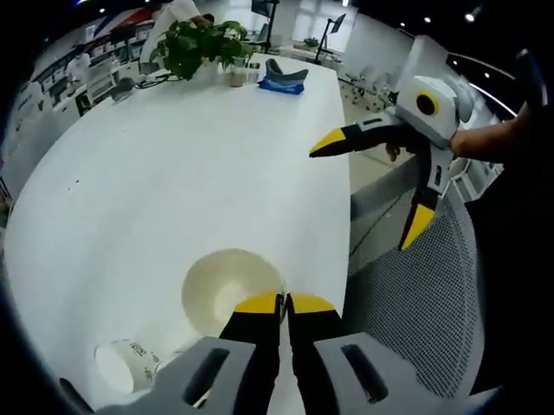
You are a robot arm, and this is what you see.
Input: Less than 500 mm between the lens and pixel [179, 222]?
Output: yes
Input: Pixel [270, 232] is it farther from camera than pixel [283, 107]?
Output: no
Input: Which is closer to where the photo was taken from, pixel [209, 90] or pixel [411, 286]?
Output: pixel [411, 286]
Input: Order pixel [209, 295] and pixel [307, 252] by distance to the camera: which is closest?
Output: pixel [209, 295]
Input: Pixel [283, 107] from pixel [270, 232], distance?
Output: approximately 430 mm
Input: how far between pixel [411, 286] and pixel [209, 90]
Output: approximately 790 mm
